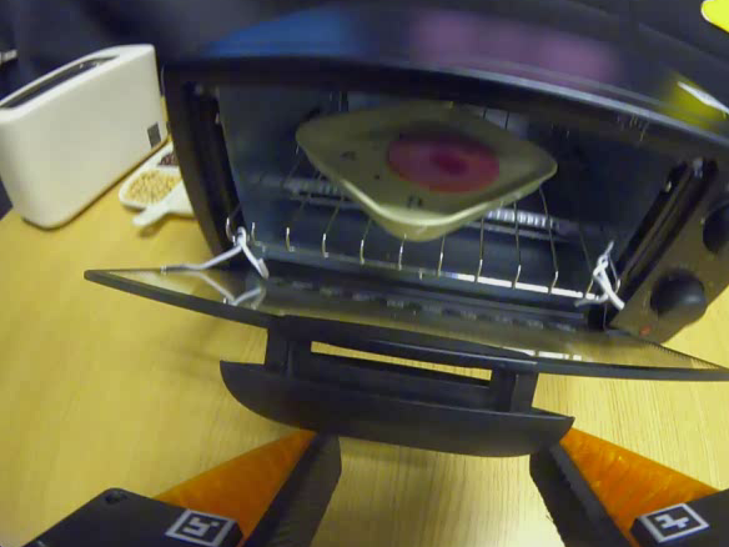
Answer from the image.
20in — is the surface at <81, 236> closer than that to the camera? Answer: Yes
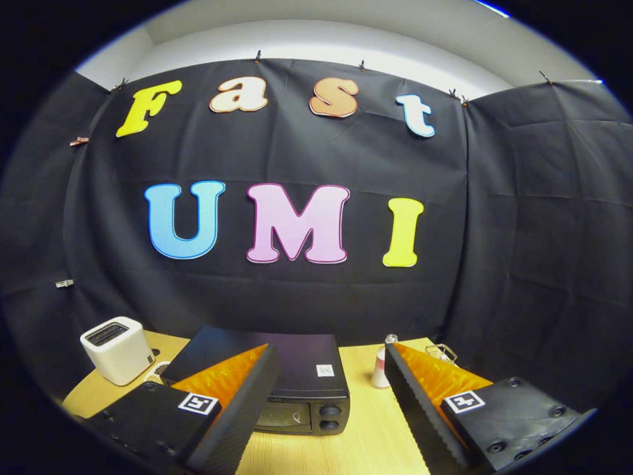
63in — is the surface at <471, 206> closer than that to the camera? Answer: Yes
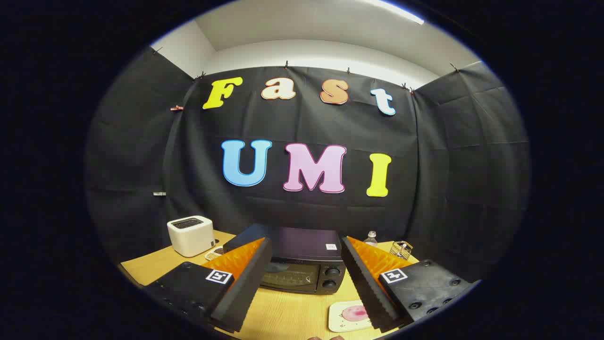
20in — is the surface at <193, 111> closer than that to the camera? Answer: No
